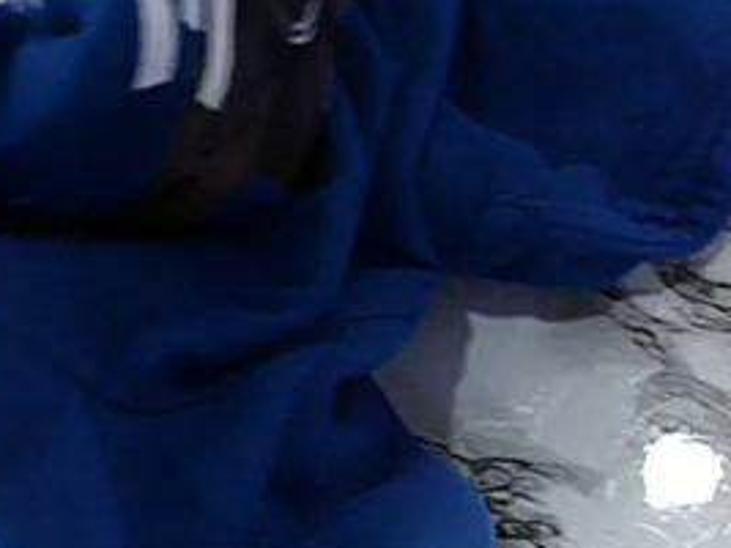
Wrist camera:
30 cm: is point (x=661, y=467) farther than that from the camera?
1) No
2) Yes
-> 1)
